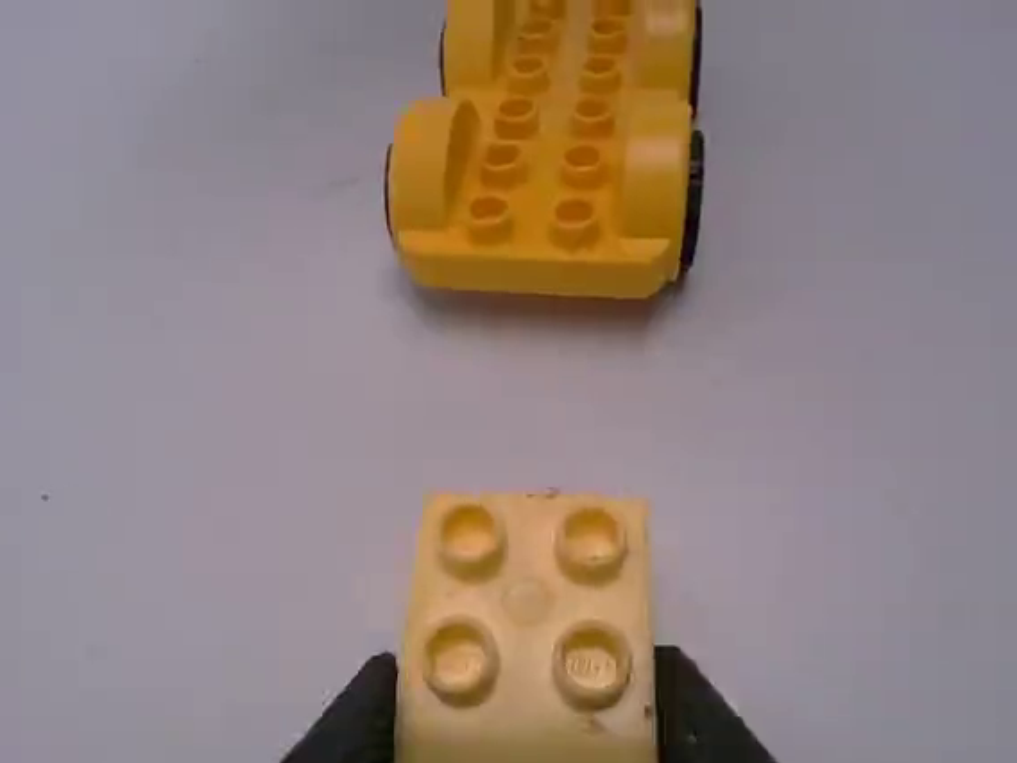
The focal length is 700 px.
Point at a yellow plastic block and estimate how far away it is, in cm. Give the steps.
Position in the image: (527, 688)
Endpoints: (400, 676), (652, 676)
Size in the image = 652 - 400 = 252 px
Physical size ≈ 3.1 cm
Depth = focal length * physical size / size in the image = 700 * 3.1 / 252 = 8.6 cm
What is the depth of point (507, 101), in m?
0.14
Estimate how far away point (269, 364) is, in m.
0.14
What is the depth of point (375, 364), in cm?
14.2
